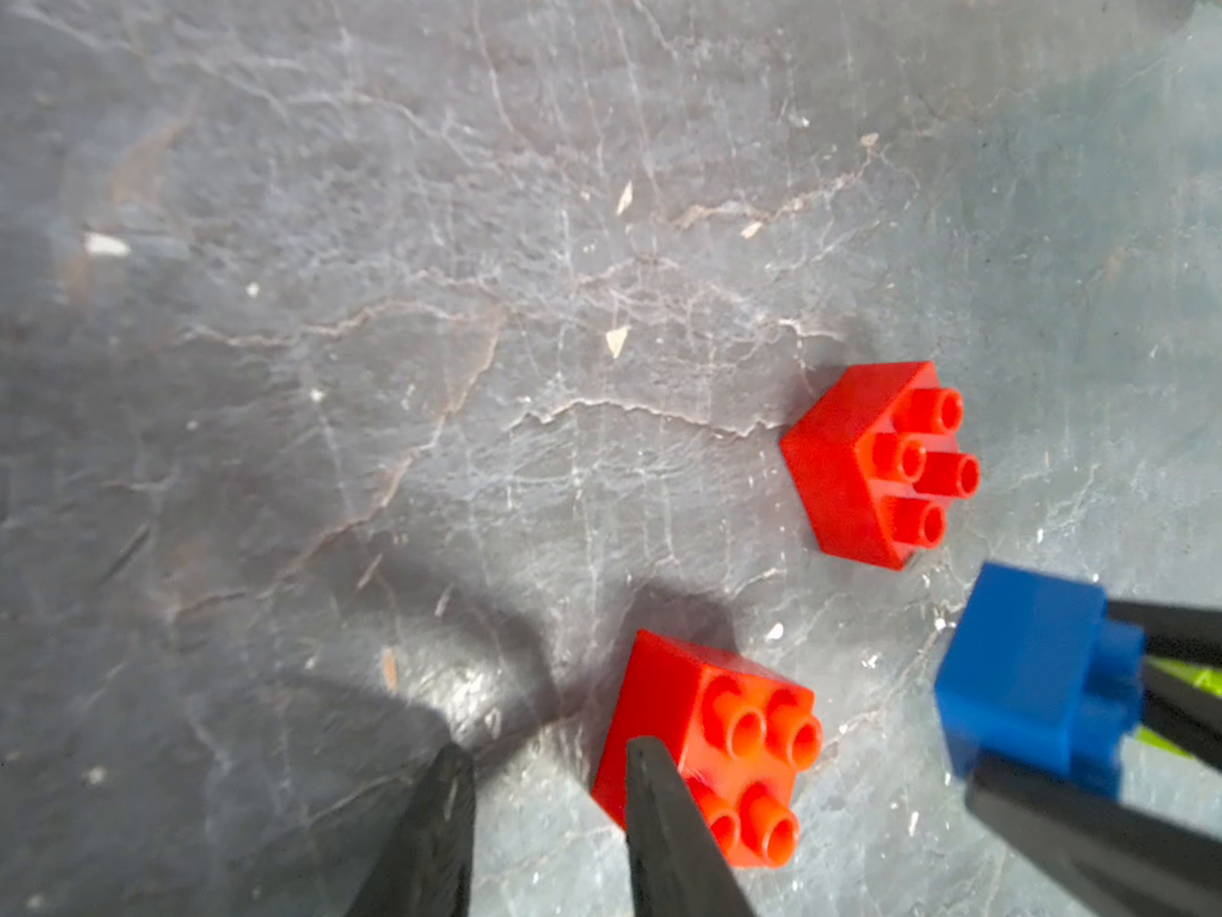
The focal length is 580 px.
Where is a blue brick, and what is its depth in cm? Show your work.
Position in the image: (1039, 693)
Opposite edges: (1024, 762), (1064, 580)
Span in pixels = sqrt((1064 - 1024)^2 + (762 - 580)^2) = 186 px
True span ≈ 3.4 cm
Distance from the camera = focal length * true span / span in pixels = 580 * 3.4 / 186 = 10.6 cm
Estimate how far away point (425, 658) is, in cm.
9.3
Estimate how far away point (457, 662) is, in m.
0.096
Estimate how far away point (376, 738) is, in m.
0.090
